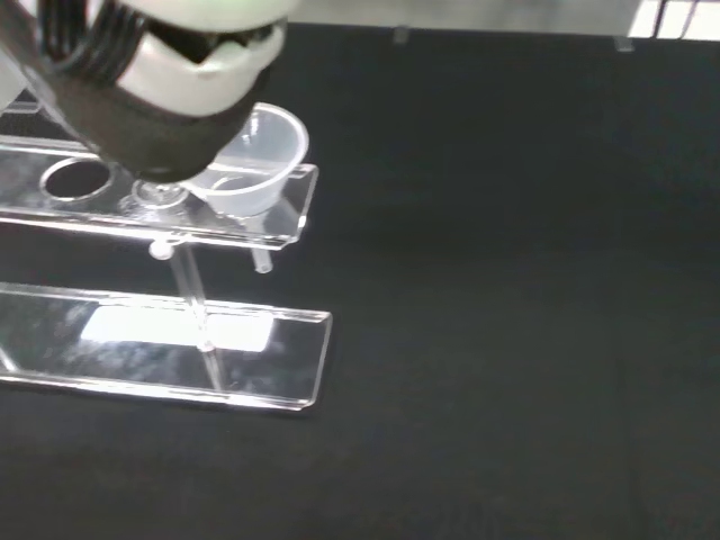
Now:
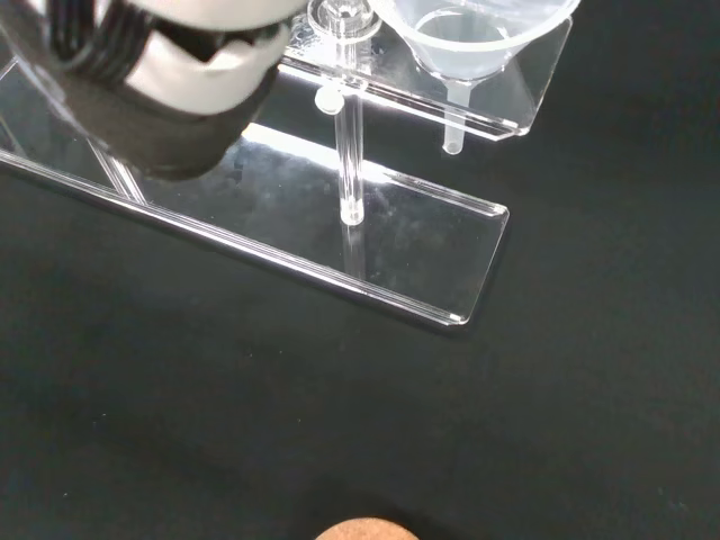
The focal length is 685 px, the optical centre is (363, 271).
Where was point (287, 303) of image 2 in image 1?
[162, 425]
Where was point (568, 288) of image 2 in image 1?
[385, 360]
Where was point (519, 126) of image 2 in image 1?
[290, 236]
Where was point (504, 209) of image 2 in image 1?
[327, 314]
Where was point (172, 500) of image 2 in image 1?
out of view
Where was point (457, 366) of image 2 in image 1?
[311, 439]
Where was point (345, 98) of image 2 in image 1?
[175, 247]
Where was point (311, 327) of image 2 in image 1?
[185, 440]
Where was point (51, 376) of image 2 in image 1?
out of view
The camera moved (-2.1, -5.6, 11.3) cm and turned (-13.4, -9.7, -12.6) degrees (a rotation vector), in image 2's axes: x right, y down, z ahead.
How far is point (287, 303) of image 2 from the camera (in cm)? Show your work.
Same point in image 1: (162, 425)
Lens distortion: small
With the camera's turn undone = (162, 425) rotated by (13.4, 9.7, 12.6) degrees = (275, 228)
Parallax in y = 228 - 303 = -75 px
Pixels from centre = 228 - 271 = -43 px
Depth = (focal length * move down - pixels from centre * move ahead) / parallax = (685 * (-5.6) - (-43) * 11.3) / (-75) = (-3836 - (-485.9)) / (-75) = -3350.1 / (-75) = 44.7 cm
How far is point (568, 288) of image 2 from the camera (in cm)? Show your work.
Same point in image 1: (385, 360)
Lens distortion: small
With the camera's turn undone = (385, 360) rotated by (13.4, 9.7, 12.6) degrees = (499, 216)
Parallax in y = 216 - 288 = -72 px
Pixels from centre = 216 - 271 = -55 px
Depth = (focal length * move down - pixels from centre * move ahead) / parallax = (685 * (-5.6) - (-55) * 11.3) / (-72) = (-3836 - (-621.5)) / (-72) = -3214.5 / (-72) = 44.6 cm
